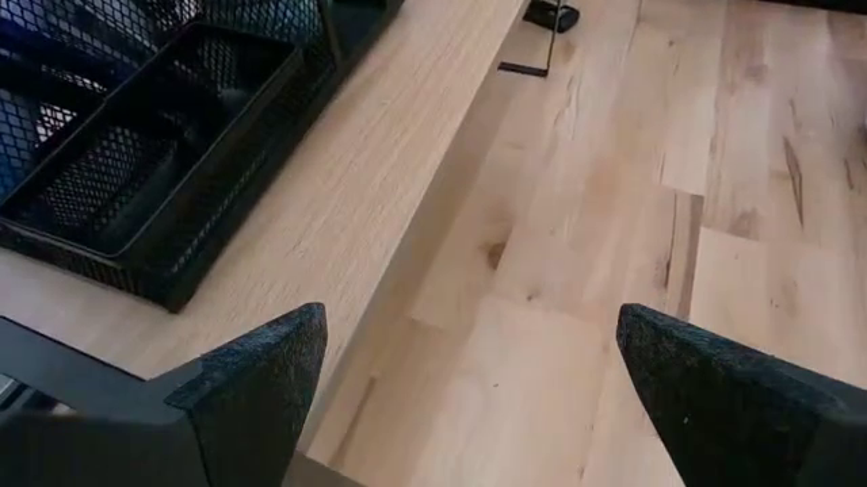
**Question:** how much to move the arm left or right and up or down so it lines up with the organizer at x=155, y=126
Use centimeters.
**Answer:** 12.3 centimeters to the left; 4.2 centimeters up

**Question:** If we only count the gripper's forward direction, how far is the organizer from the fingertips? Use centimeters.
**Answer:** 8.2 centimeters

